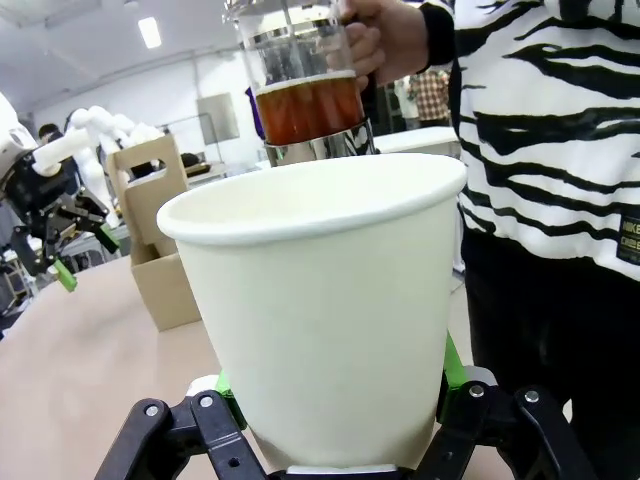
Okay, the surface at 263,353 versus the surface at 108,107: which one's closer to the camera?
From the camera's viewpoint, the closer of the surface at 263,353 and the surface at 108,107 is the surface at 263,353.
What is the depth value of the surface at 365,348?
The scene depth at the surface at 365,348 is 0.071 meters.
Estimate the distance that separates the surface at 219,79 and the surface at 219,97.
A string stretched from the surface at 219,79 to the surface at 219,97 would measure 0.323 meters.
camera to the surface at 219,97 distance pls
The surface at 219,97 is at a depth of 5.640 meters.
which is deeper the surface at 219,79 or the surface at 307,329
Between the surface at 219,79 and the surface at 307,329, the greater distance from the camera belongs to the surface at 219,79.
